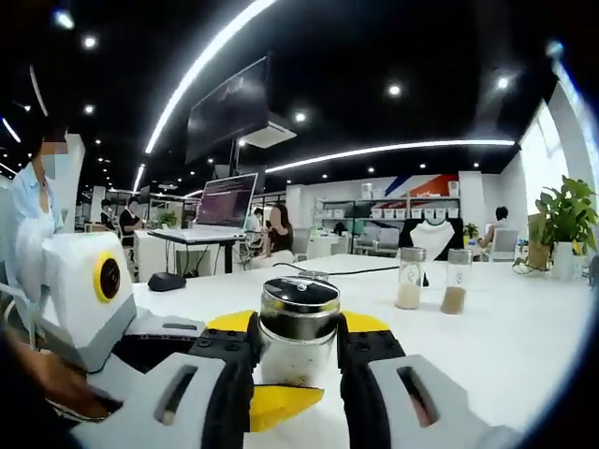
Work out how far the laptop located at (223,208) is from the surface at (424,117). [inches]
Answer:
about 142.8 inches
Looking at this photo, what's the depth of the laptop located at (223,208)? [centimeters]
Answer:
about 77.2 centimeters
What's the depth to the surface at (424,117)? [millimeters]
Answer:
about 2586 millimeters
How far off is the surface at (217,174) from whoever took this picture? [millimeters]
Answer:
about 1954 millimeters
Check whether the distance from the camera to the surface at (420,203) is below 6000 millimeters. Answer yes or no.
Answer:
yes
